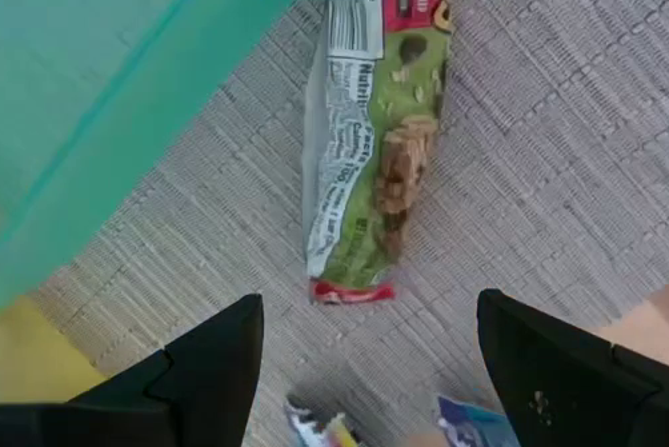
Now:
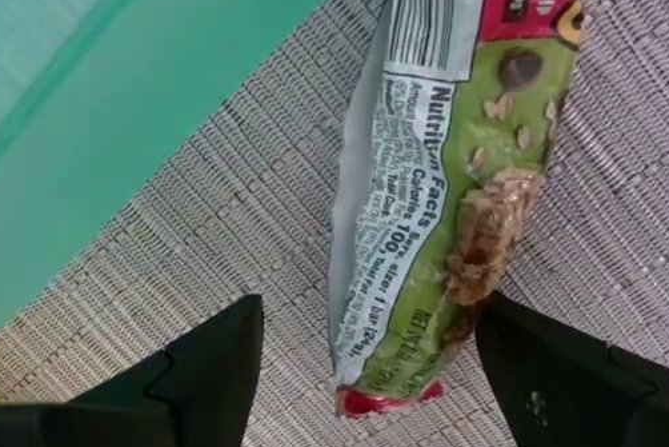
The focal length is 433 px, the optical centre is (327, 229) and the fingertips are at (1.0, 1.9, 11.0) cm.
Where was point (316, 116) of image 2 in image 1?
[287, 92]
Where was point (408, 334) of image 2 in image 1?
[354, 236]
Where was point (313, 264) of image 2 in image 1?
[291, 202]
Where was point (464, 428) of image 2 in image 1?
[414, 324]
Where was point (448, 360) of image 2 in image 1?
[389, 260]
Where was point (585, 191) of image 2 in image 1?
[483, 134]
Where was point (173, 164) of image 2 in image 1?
[186, 134]
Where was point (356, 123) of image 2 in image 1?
[313, 94]
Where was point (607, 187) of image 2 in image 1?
[498, 130]
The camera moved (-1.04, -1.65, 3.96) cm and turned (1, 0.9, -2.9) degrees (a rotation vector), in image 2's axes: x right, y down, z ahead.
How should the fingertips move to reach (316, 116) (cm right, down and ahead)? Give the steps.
In image 1: (287, 92)
Lens distortion: small
With the camera's turn undone = (287, 92) rotated by (-1, -0.9, 2.9) degrees = (287, 98)
Parallax in x = 287 - 316 = -29 px
Pixels from centre = 287 - 327 = -40 px
Depth = (focal length * move right - pixels from centre * move ahead) / parallax = (433 * (-1.04) - (-40) * 3.96) / (-29) = (-450.32 - (-158.4)) / (-29) = -291.92 / (-29) = 10.1 cm
Right of the camera = (x - centre x) * depth / focal length = (316 - 327) * 10.1 / 433 = -0.3 cm
Down from the camera = (y - centre y) * depth / focal length = (116 - 229) * 10.1 / 433 = -2.6 cm
Offset = (right, down, depth) - fingertips = (-0.3, -2.6, 10.1) - (1.0, 1.9, 11.0) = (-1.3, -4.5, -0.9) cm
Between the fingers? no
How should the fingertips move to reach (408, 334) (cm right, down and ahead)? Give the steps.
In image 1: (354, 236)
Lens distortion: small
With the camera's turn undone = (354, 236) rotated by (-1, -0.9, 2.9) degrees = (347, 245)
Parallax in y = 245 - 334 = -89 px
Pixels from centre = 245 - 229 = 16 px
Depth = (focal length * move down - pixels from centre * move ahead) / parallax = (433 * (-1.65) - 16 * 3.96) / (-89) = (-714.45 - 63.36) / (-89) = -777.81 / (-89) = 8.7 cm
Right of the camera = (x - centre x) * depth / focal length = (408 - 327) * 8.7 / 433 = 1.6 cm
Down from the camera = (y - centre y) * depth / focal length = (334 - 229) * 8.7 / 433 = 2.1 cm
Offset = (right, down, depth) - fingertips = (1.6, 2.1, 8.7) - (1.0, 1.9, 11.0) = (0.6, 0.2, -2.3) cm
Between the fingers? yes
